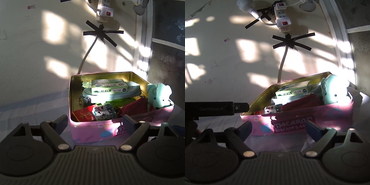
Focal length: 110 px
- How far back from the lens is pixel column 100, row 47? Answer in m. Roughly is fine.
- 0.48 meters.
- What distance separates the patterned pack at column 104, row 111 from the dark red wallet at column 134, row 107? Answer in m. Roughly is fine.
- 0.08 meters.
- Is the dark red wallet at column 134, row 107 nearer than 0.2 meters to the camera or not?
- No.
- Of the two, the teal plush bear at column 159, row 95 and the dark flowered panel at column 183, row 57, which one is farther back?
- The dark flowered panel.
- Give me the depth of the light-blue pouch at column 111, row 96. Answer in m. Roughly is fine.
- 0.34 meters.
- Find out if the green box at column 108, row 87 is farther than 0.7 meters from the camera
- No.
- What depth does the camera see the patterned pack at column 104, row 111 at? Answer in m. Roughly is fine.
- 0.27 meters.
